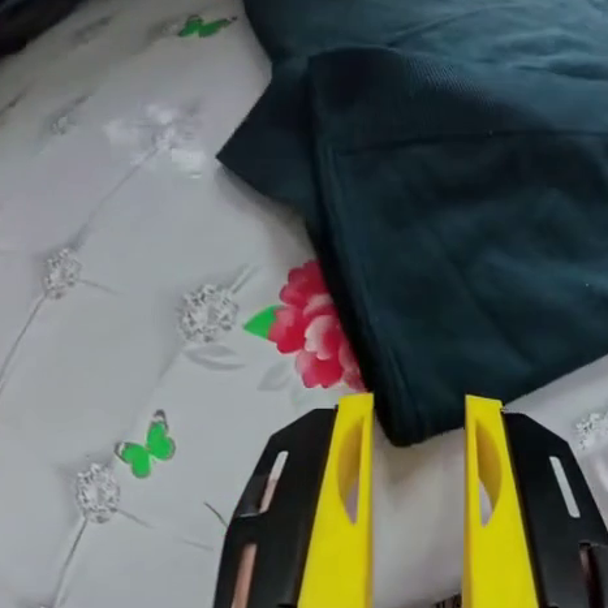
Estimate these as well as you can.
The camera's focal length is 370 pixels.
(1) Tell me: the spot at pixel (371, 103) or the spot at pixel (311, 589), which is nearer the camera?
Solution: spot at pixel (311, 589)
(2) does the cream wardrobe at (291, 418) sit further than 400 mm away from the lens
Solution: no cream wardrobe in view
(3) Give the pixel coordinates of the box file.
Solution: no box file in this image
